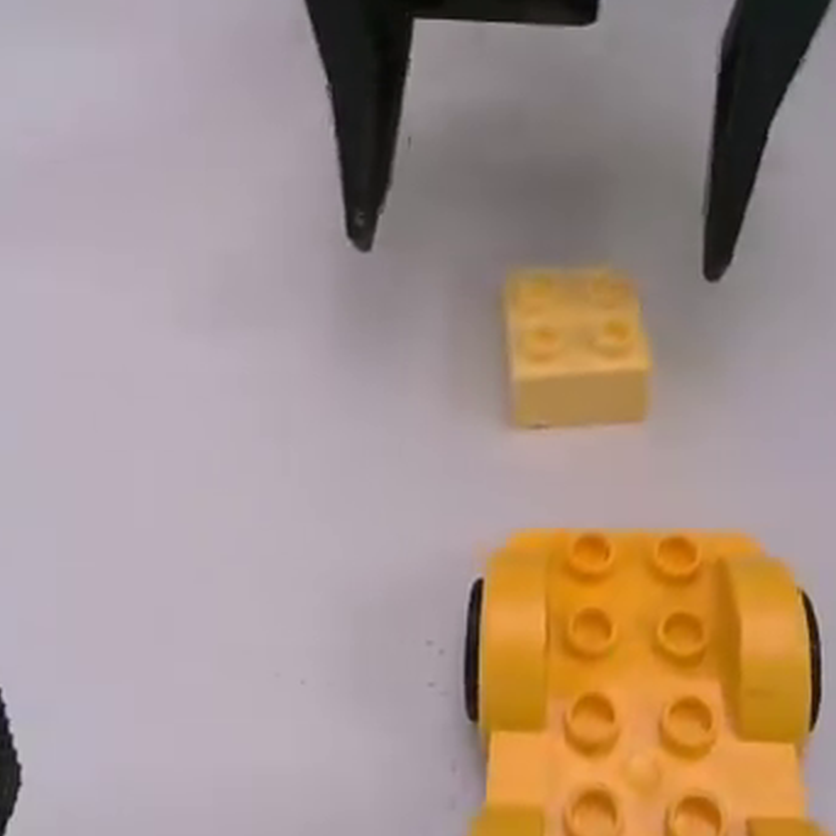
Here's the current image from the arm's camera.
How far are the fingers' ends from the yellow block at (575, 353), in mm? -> About 140 mm.
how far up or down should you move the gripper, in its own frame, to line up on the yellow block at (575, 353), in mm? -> Down 21 mm.
